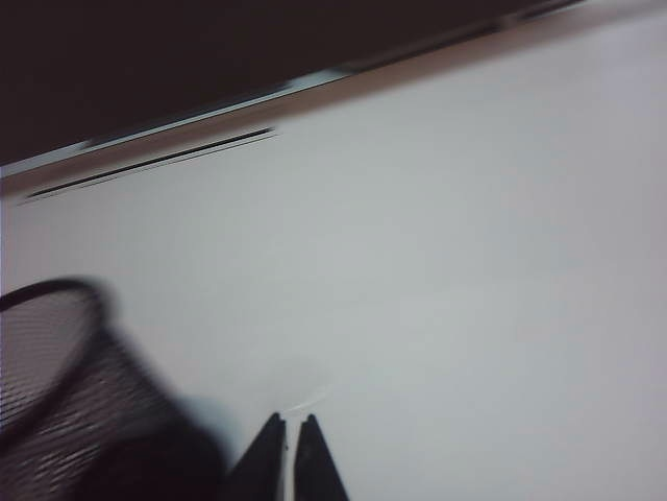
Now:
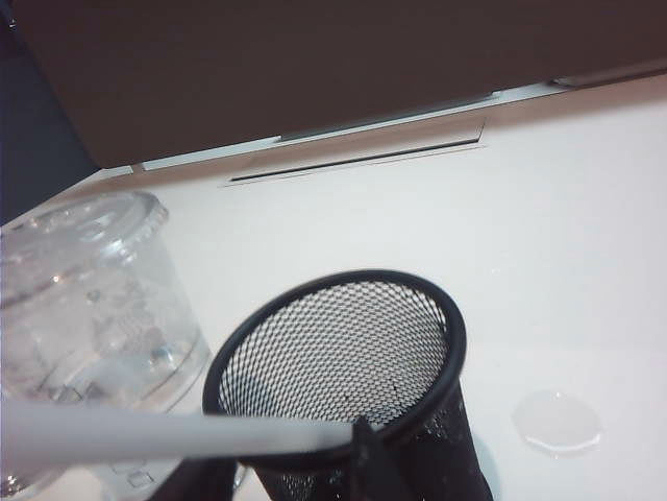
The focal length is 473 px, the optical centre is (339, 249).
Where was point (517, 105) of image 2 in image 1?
[307, 93]
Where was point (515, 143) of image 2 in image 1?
[298, 130]
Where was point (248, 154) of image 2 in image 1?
[46, 167]
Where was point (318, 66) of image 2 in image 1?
[103, 65]
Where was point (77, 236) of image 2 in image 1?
out of view
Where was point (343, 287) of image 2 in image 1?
[12, 307]
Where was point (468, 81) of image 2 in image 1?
[259, 72]
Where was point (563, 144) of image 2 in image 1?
[335, 127]
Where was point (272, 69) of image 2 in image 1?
[52, 72]
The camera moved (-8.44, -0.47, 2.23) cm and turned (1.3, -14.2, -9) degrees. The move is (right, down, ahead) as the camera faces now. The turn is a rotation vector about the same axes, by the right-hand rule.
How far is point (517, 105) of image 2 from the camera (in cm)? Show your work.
Match in image 1: (307, 93)
Lens distortion: small
With the camera's turn undone = (307, 93) rotated by (-1.3, 14.2, 9) degrees = (449, 108)
Shift in x = 449 − 517 = -68 px
Pixels from centre = 449 − 339 = 110 px
Depth = (focal length × move right − pixels from centre × move ahead) ÷ shift = (473 × (-8.44) − 110 × 2.23) ÷ (-68) = (-3992.12 − 245.3) ÷ (-68) = -4237.42 ÷ (-68) = 62.3 cm
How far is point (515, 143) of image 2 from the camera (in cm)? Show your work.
Match in image 1: (298, 130)
Lens distortion: small
With the camera's turn undone = (298, 130) rotated by (-1.3, 14.2, 9) degrees = (434, 144)
Shift in x = 434 − 515 = -81 px
Pixels from centre = 434 − 339 = 95 px
Depth = (focal length × move right − pixels from centre × move ahead) ÷ shift = (473 × (-8.44) − 95 × 2.23) ÷ (-81) = (-3992.12 − 211.85) ÷ (-81) = -4203.97 ÷ (-81) = 51.9 cm
